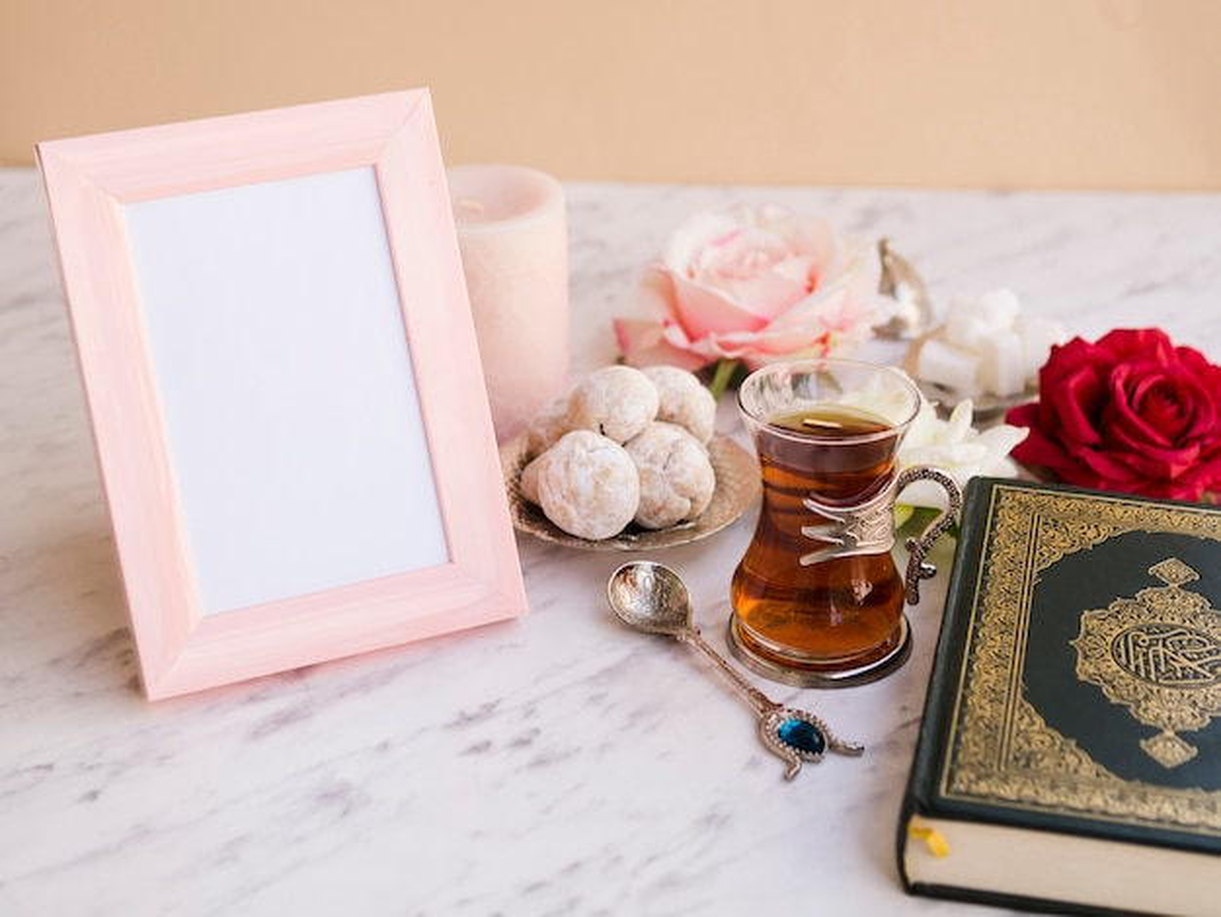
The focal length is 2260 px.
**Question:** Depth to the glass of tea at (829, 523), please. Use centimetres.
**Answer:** 70cm

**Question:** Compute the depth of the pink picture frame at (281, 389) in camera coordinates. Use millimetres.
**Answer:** 709mm

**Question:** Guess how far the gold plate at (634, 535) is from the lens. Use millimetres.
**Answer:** 768mm

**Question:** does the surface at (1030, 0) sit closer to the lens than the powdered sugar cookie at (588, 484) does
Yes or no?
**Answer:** No

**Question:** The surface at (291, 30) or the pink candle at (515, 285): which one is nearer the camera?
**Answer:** The pink candle at (515, 285)

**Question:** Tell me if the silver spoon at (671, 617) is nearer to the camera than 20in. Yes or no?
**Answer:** No

